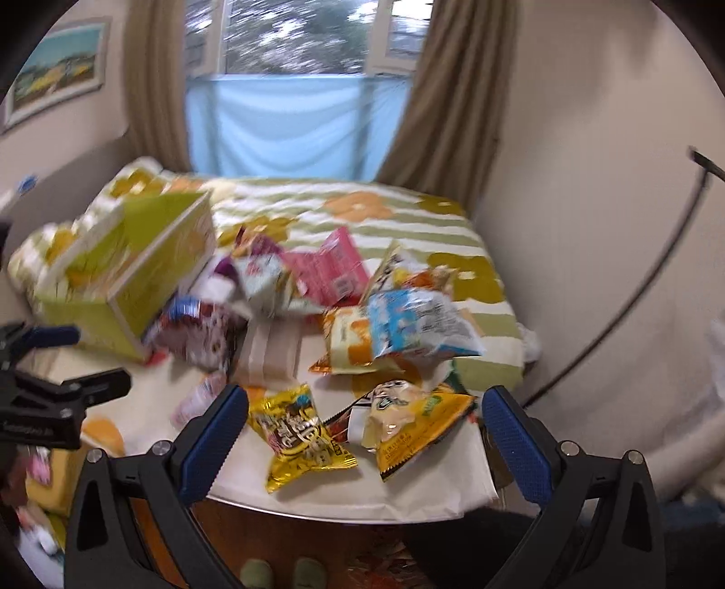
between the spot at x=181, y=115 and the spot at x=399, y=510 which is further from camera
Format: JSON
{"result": "spot at x=181, y=115"}
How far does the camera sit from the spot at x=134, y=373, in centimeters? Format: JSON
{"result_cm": 28.8}
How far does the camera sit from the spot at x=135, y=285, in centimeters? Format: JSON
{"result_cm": 26.1}
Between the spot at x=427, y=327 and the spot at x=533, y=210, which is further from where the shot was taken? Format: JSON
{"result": "spot at x=533, y=210"}
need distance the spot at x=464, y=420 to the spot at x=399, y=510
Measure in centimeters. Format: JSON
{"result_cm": 11.3}
